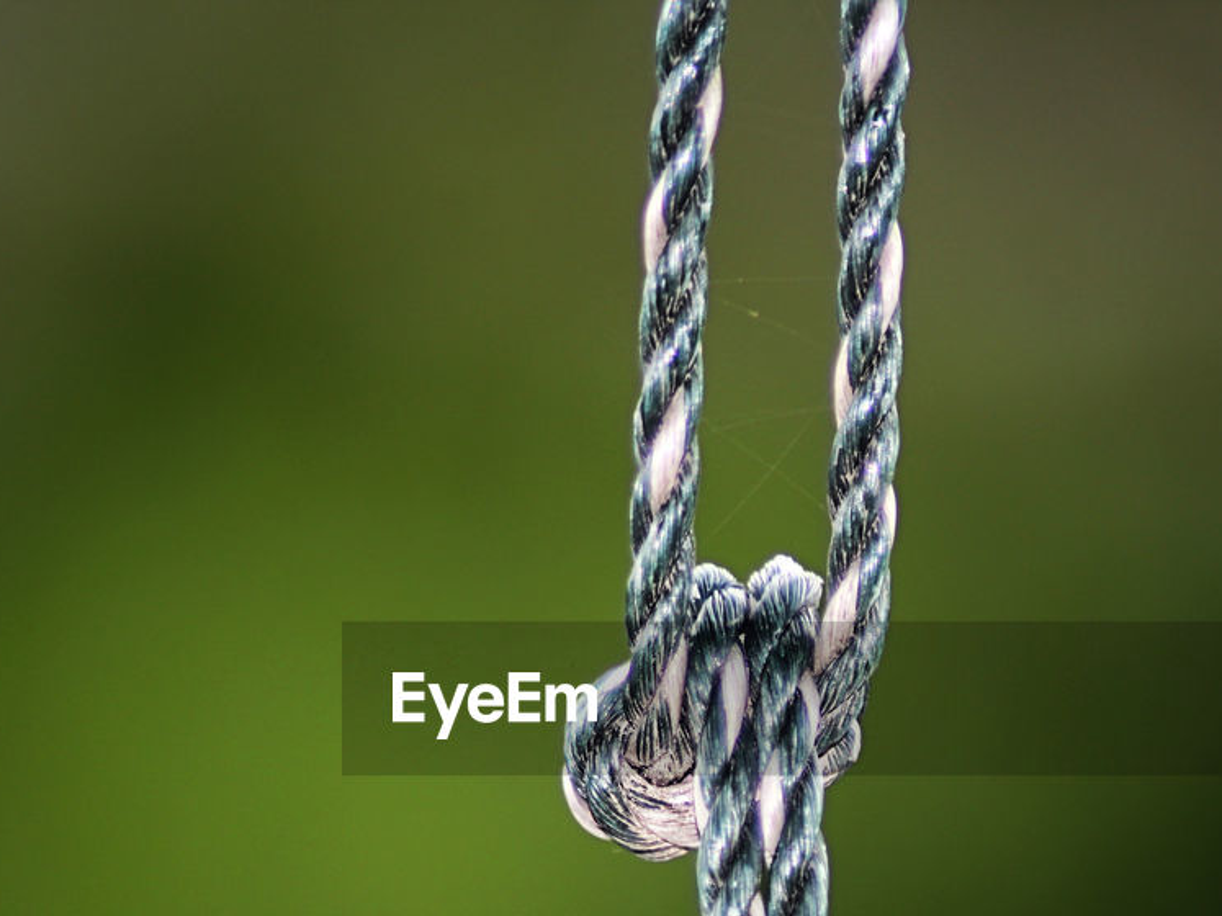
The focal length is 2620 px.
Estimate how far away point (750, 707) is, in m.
0.236
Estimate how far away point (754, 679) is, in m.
0.236
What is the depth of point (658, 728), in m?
0.237
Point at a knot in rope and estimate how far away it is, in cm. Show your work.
Location: (676, 718)
Opposite edges: (589, 833), (805, 568)
Span in the image = sqrt((805 - 589)^2 + (833 - 568)^2) = 342 px
Real span ≈ 3.1 cm
Depth = focal length * real span / span in the image = 2620 * 3.1 / 342 = 23.7 cm
